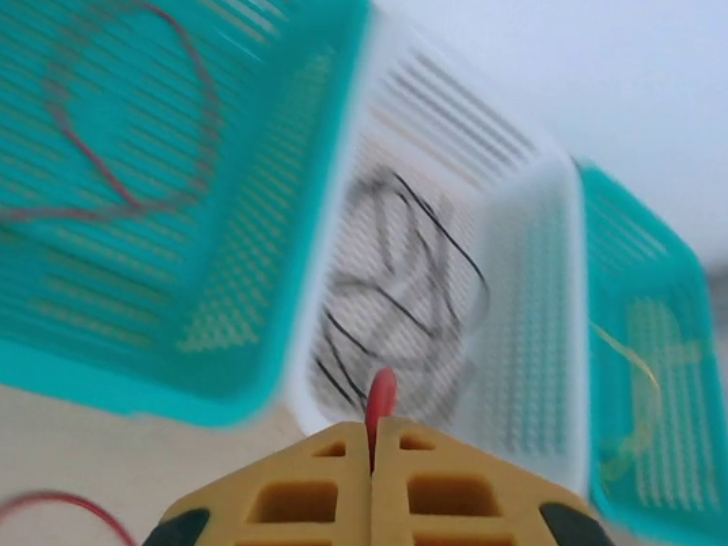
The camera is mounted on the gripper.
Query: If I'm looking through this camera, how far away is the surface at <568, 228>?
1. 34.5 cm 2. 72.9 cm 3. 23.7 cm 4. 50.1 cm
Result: 4. 50.1 cm
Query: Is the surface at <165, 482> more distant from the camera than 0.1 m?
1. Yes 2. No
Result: 1. Yes
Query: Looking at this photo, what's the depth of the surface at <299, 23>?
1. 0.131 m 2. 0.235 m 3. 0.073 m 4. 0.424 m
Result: 4. 0.424 m
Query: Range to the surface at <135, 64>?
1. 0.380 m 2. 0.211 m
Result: 1. 0.380 m
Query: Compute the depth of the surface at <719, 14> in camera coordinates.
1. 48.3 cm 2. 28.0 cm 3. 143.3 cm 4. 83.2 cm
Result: 1. 48.3 cm
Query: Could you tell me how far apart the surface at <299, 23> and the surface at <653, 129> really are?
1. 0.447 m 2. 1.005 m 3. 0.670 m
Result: 1. 0.447 m
